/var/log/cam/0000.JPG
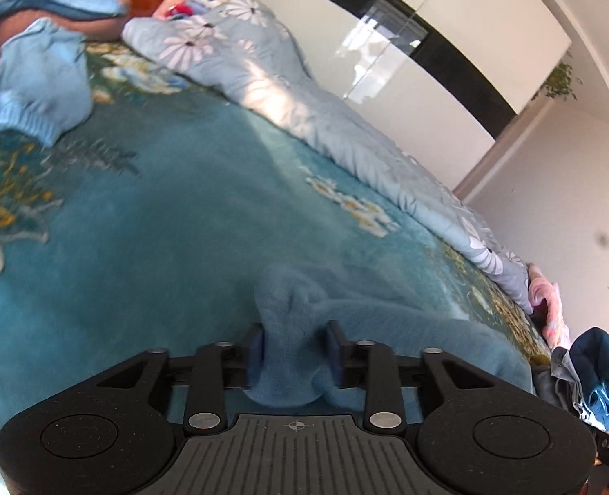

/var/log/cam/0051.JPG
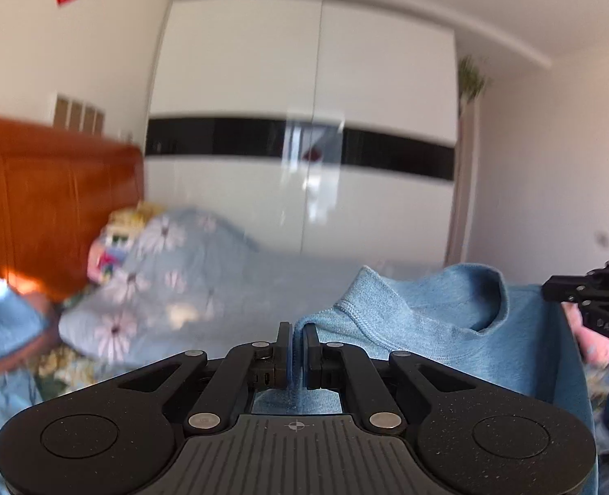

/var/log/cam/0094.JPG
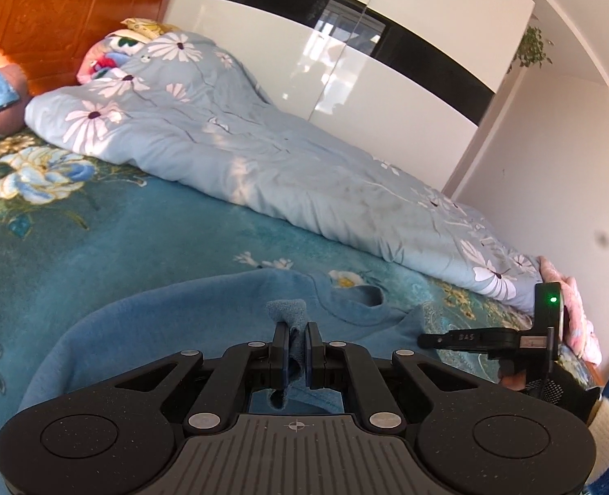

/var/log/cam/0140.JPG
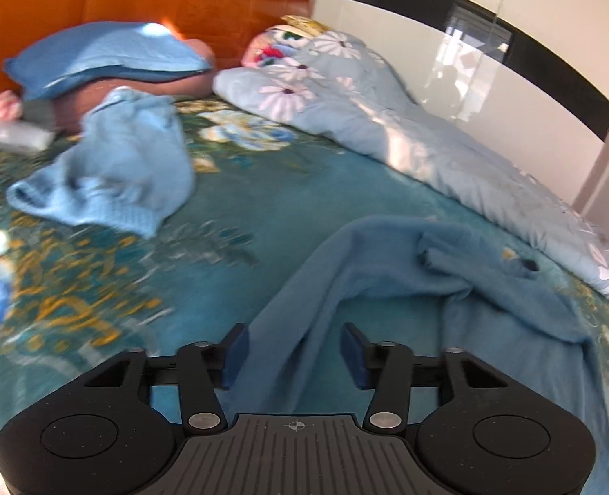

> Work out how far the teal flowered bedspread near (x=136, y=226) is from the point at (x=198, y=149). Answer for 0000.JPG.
0.185 meters
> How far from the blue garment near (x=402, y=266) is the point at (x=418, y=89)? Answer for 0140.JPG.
1.680 meters
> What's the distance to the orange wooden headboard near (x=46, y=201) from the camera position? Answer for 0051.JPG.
0.716 meters
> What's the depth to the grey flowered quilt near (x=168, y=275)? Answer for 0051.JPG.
0.943 meters
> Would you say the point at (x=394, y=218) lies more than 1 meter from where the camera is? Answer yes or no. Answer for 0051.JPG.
Yes
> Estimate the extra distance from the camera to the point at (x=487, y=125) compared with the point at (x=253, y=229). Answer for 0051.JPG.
1.041 meters
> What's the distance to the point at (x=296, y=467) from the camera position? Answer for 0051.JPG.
0.046 meters
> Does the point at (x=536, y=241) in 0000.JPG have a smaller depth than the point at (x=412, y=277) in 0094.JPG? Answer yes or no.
No
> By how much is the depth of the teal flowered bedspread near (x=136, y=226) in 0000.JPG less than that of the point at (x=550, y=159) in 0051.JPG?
1.777 meters
